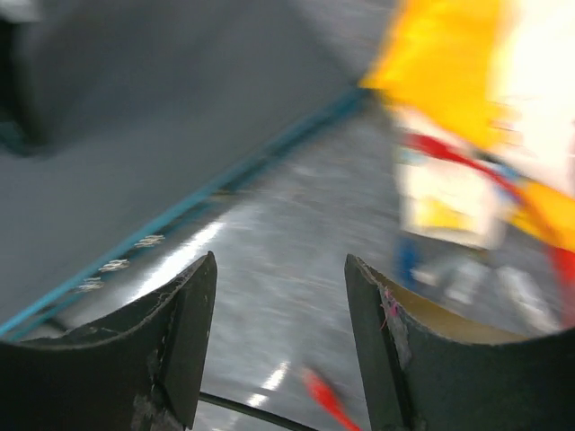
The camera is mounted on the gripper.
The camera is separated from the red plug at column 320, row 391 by 294mm.
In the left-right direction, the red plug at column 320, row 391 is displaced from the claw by 31mm right.
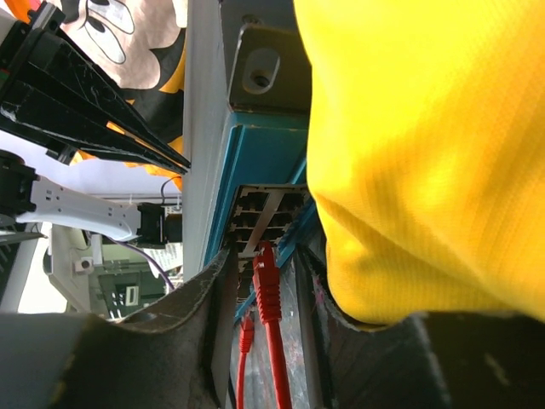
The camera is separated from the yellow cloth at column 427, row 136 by 48mm.
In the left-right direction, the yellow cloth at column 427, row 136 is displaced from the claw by 24mm right.
